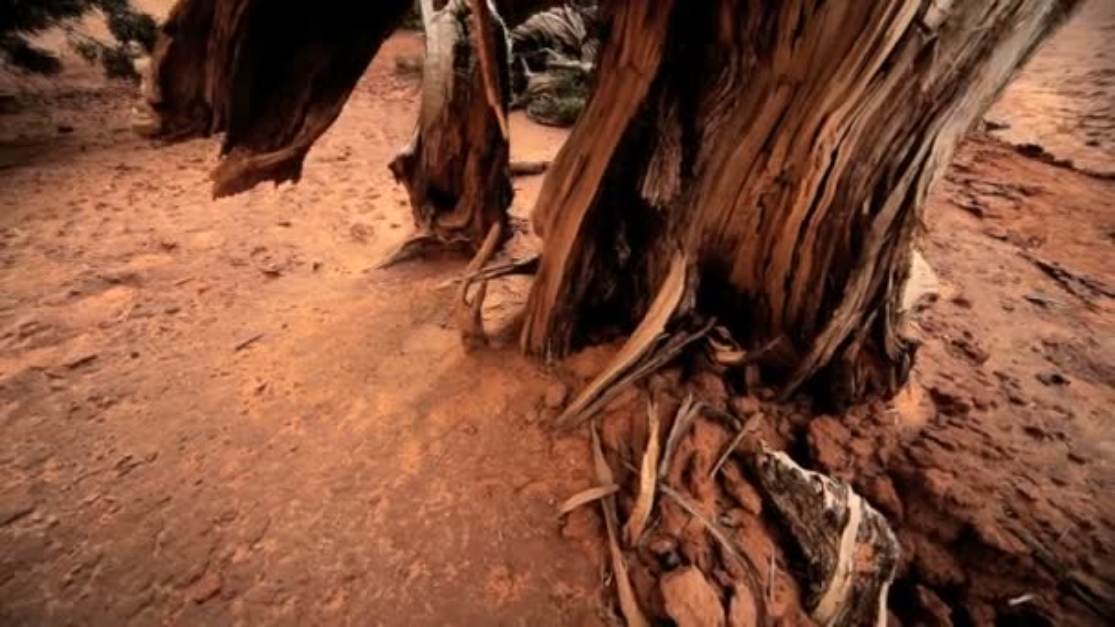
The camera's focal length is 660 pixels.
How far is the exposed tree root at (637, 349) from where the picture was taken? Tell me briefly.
0.966m, roughly.
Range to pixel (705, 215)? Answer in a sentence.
It's about 0.932m away.
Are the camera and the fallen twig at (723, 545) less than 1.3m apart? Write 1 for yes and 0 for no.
1
